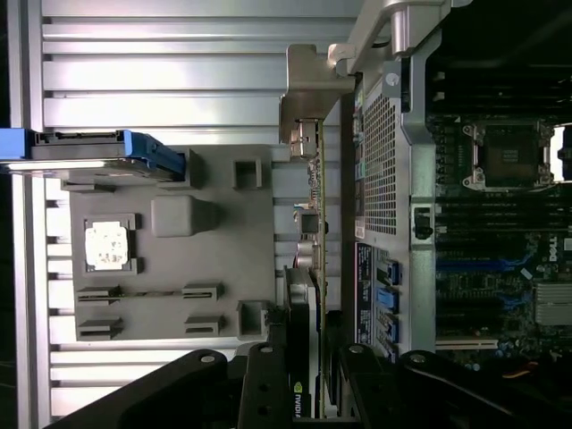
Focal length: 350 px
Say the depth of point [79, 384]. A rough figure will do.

39 centimetres

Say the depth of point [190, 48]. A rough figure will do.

38 centimetres

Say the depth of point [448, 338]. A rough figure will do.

37 centimetres

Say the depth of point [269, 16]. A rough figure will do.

38 centimetres

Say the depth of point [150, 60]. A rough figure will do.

38 centimetres

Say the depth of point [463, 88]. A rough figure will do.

37 centimetres

